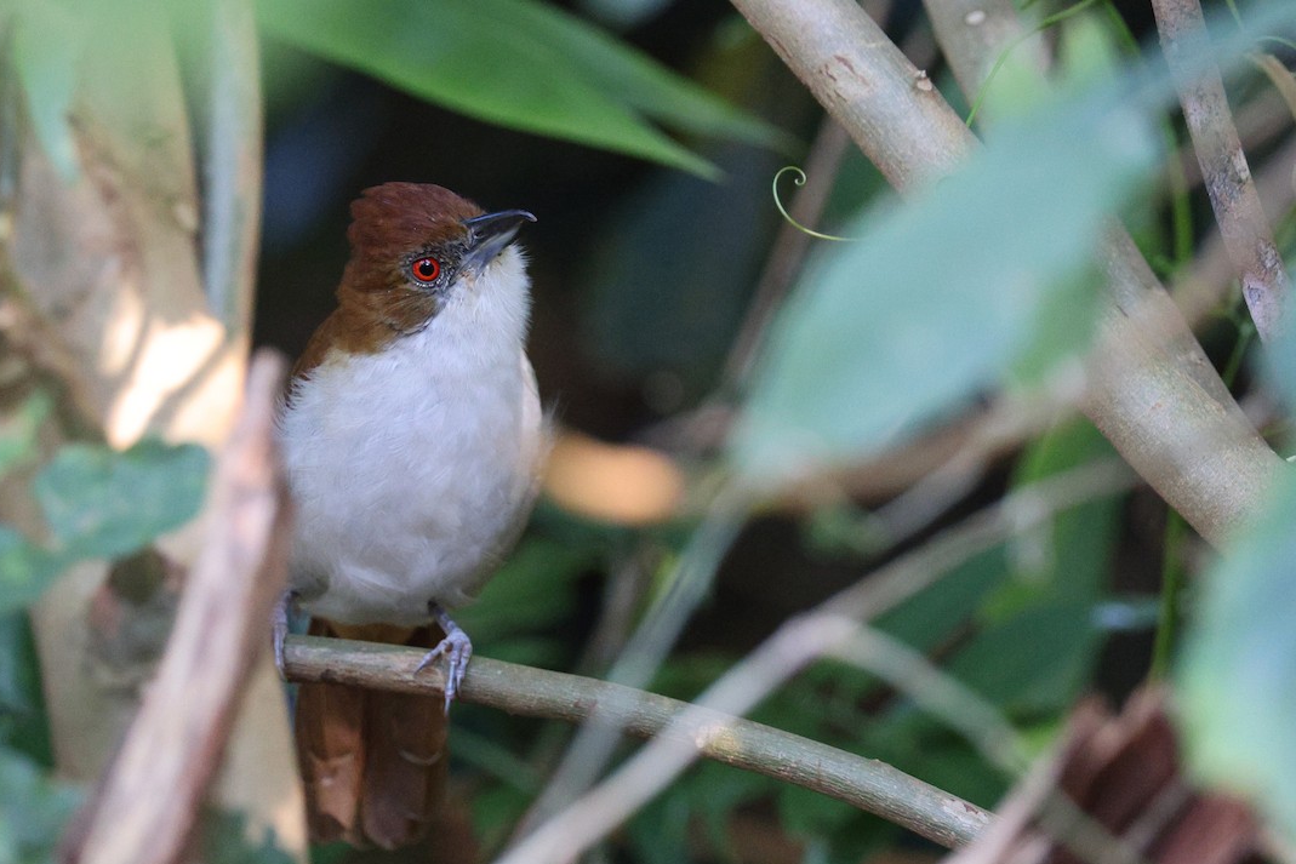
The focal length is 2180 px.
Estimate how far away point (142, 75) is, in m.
0.488
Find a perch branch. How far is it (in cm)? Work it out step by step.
Position in the image: (651, 719)
Edge pixels: (291, 636), (983, 811)
Size in the image = sqrt((983 - 291)**2 + (811 - 636)**2) = 714 px
True size ~ 16.2 cm
Depth = focal length * true size / size in the image = 2180 * 16.2 / 714 = 49.5 cm
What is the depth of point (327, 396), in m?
0.657
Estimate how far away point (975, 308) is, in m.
0.325
